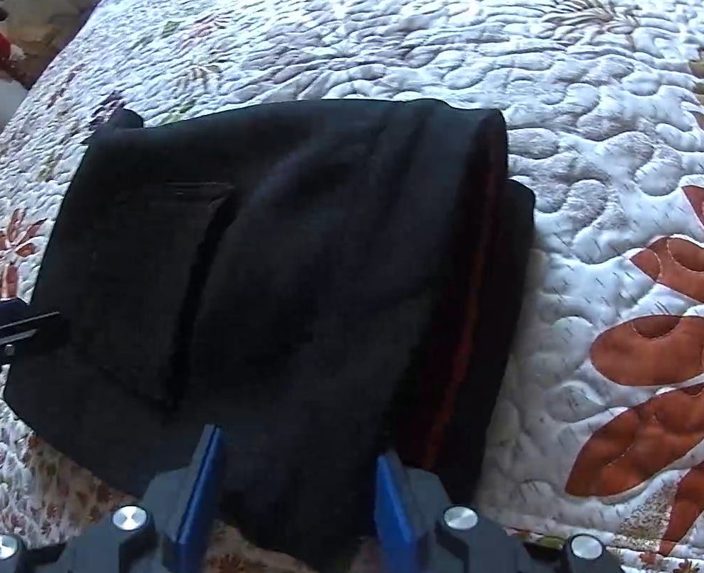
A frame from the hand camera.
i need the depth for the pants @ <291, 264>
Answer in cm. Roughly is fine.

Maybe 15 cm.

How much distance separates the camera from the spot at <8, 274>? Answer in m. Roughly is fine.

0.35 m or so.

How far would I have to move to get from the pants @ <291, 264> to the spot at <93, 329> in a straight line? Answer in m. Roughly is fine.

Looks like 0.12 m.

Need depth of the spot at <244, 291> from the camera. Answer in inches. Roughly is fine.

Maybe 6 in.

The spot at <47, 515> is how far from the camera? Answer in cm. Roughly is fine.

Estimated at 21 cm.

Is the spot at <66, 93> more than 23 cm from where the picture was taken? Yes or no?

Yes

